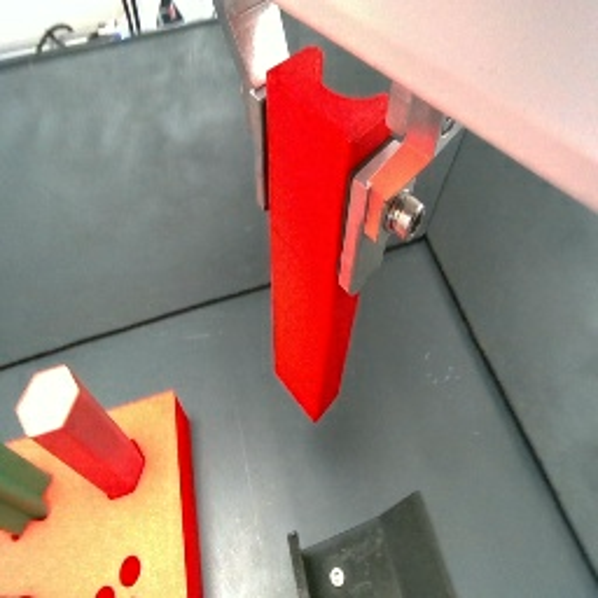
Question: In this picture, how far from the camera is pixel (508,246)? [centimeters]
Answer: 35 centimeters.

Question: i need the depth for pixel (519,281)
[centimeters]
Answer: 34 centimeters.

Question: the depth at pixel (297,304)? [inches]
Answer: 7 inches.

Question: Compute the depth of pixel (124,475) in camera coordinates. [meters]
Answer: 0.26 meters.

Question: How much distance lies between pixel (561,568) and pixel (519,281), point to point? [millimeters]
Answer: 180 millimeters.

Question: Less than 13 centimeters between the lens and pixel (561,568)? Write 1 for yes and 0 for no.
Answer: 0

